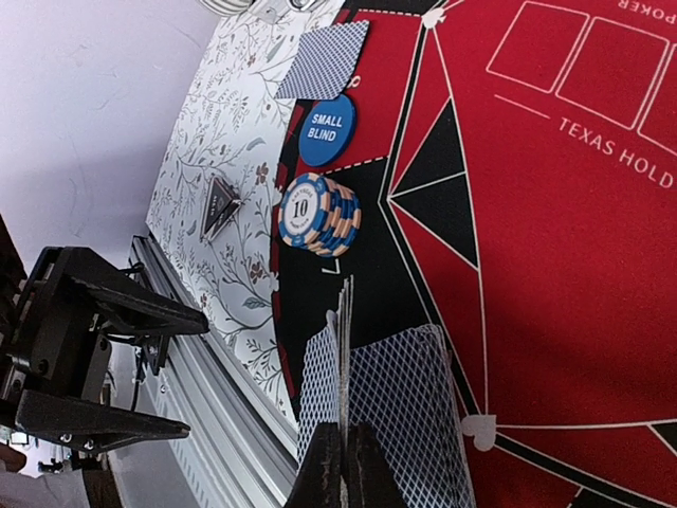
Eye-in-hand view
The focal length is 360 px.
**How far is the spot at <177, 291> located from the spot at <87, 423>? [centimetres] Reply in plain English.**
Straight line: 27.9 cm.

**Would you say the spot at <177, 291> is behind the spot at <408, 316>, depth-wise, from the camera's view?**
yes

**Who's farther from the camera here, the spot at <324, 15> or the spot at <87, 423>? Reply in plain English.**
The farther one is the spot at <324, 15>.

